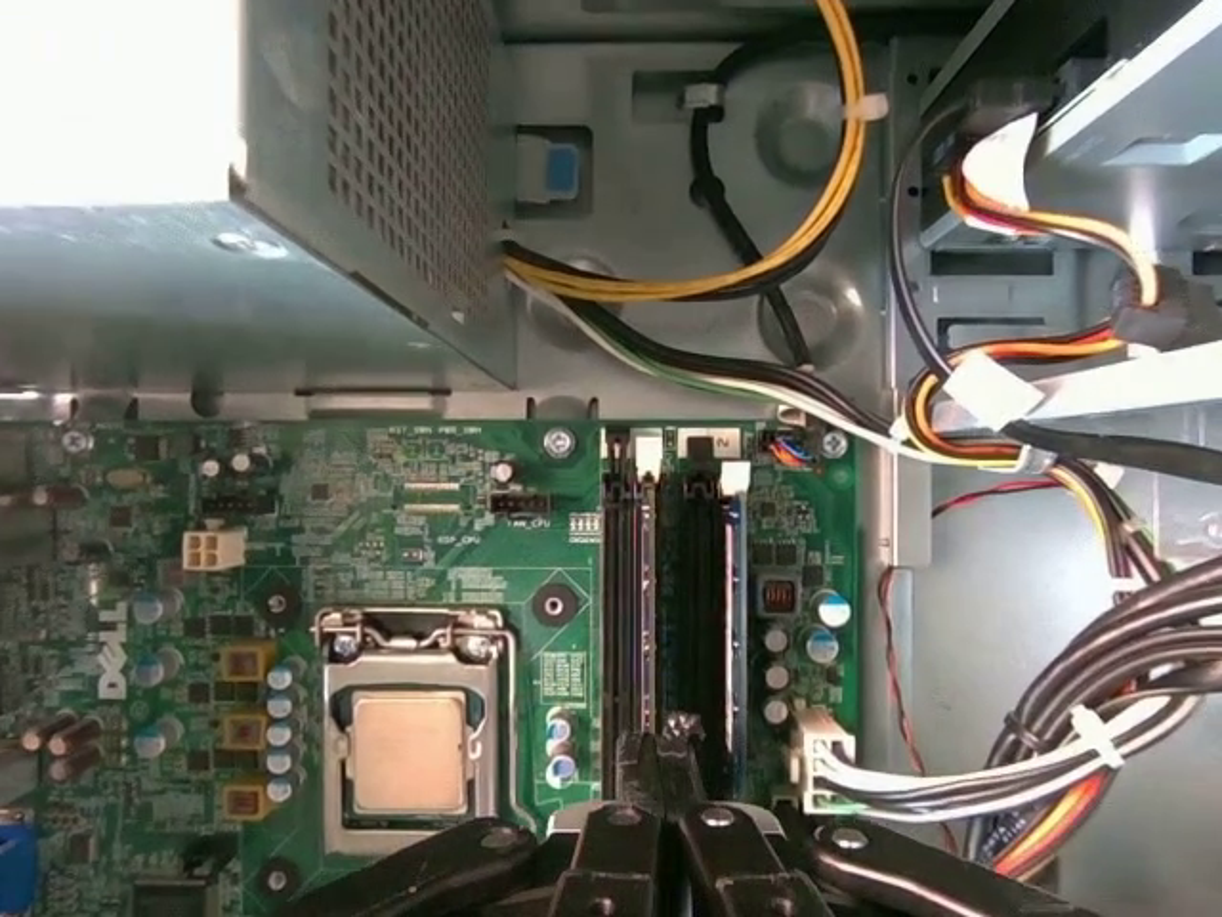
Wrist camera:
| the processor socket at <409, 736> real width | 3.1 cm |
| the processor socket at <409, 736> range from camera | 19.7 cm |
